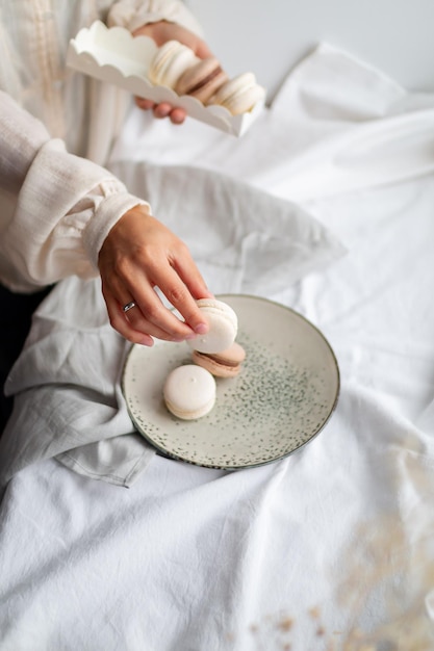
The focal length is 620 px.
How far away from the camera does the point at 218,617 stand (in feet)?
2.01

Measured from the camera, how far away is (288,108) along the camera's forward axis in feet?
4.01

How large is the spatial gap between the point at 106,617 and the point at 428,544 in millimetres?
340

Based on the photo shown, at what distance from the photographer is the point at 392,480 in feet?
2.30

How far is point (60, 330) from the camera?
86 centimetres

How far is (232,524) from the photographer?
675 mm

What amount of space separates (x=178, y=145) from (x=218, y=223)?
24cm

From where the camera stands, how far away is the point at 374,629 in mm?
603

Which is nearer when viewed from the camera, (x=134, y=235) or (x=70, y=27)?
(x=134, y=235)

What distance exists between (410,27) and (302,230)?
45 centimetres

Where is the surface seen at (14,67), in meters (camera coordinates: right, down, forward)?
(-0.32, -0.41, 0.98)

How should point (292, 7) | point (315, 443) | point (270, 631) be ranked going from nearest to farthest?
point (270, 631) < point (315, 443) < point (292, 7)

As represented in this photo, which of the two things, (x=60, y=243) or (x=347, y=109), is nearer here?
(x=60, y=243)

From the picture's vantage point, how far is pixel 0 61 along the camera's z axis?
0.93 m

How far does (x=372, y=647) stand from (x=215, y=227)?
66cm

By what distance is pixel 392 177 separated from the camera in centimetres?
112

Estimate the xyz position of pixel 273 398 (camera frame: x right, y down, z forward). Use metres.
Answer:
(0.07, 0.09, 0.79)

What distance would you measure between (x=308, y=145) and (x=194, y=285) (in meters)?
0.54

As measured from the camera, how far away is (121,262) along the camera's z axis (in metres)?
0.70

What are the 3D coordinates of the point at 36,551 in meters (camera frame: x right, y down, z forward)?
(-0.20, 0.25, 0.67)

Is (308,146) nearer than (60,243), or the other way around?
(60,243)

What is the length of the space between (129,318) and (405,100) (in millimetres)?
779

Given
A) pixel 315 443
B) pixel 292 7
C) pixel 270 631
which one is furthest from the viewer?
pixel 292 7
